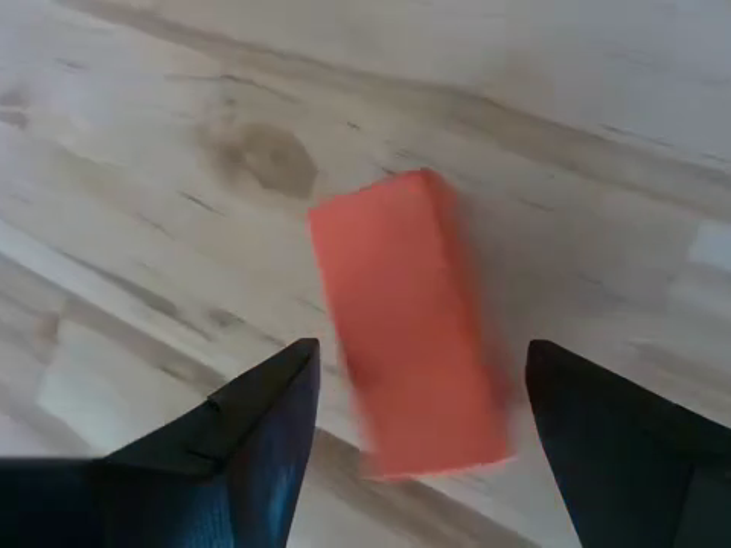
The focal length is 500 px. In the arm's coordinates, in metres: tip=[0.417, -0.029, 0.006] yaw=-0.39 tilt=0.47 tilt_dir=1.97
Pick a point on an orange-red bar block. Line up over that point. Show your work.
Orange-red bar block: pixel (407, 326)
Going straight down, the gripper lands at: (432, 364)
Error right in the picture ≈ -0.002 m
Error up in the picture ≈ 0.010 m
Picture right, in the arm's axes = (cos(yaw), sin(yaw)) = (cos(-0.39), sin(-0.39)) = (0.925, -0.380)
Picture up, in the arm's axes = (-sin(yaw), cos(yaw)) = (0.380, 0.925)
Move = error right × picture right + error up × picture up = -0.002 × (0.925, -0.380) + 0.010 × (0.380, 0.925) = (0.002, 0.010) m
New position = tip + move = (0.417, -0.029) + (0.002, 0.010) = (0.419, -0.019) m
Length of the move = √(0.002² + 0.010²) = 0.010 m
Lined up already (within 0.02 m)? 0.010 < 0.02, so yes
